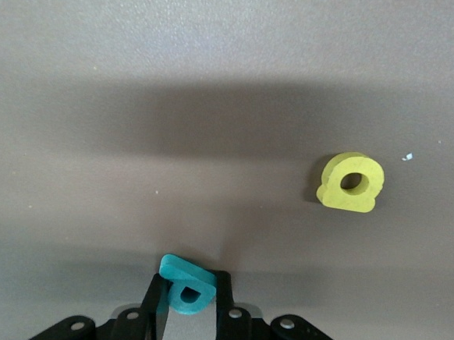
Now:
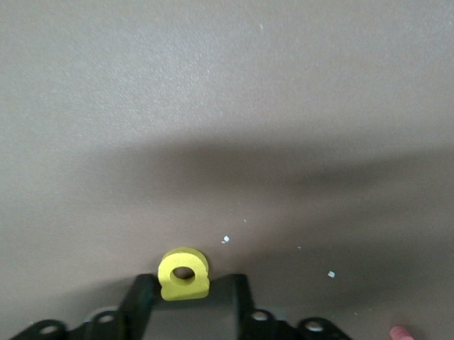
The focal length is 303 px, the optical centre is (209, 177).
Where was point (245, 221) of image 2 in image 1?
[441, 142]
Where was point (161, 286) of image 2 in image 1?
[316, 189]
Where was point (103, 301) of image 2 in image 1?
[247, 189]
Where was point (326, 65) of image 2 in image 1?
out of view
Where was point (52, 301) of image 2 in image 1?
[190, 175]
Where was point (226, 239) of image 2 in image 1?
[409, 156]
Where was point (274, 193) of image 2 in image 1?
out of view
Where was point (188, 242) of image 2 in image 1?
[368, 149]
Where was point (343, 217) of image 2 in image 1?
out of view
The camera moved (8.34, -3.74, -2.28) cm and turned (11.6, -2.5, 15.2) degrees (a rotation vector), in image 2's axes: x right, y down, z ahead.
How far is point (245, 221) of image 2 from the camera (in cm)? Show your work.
Match in image 1: (441, 142)
Lens distortion: small
Corrected for the turn = (441, 142) rotated by (-11.6, 2.5, -15.2) degrees = (447, 141)
Disparity in x = 447 - 245 = 202 px
Pixels from centre = 447 - 209 = 238 px
Depth = (focal length * move right - pixels from centre * move ahead) / disparity = (303 * 8.34 - 238 * (-2.28)) / 202 = (2527.02 - (-542.64)) / 202 = 3069.66 / 202 = 15.2 cm
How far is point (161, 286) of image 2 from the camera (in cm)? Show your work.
Match in image 1: (316, 189)
Lens distortion: small
Corrected for the turn = (316, 189) rotated by (-11.6, 2.5, -15.2) degrees = (341, 220)
Disparity in x = 341 - 161 = 180 px
Pixels from centre = 341 - 209 = 132 px
Depth = (focal length * move right - pixels from centre * move ahead) / disparity = (303 * 8.34 - 132 * (-2.28)) / 180 = (2527.02 - (-300.96)) / 180 = 2827.98 / 180 = 15.7 cm
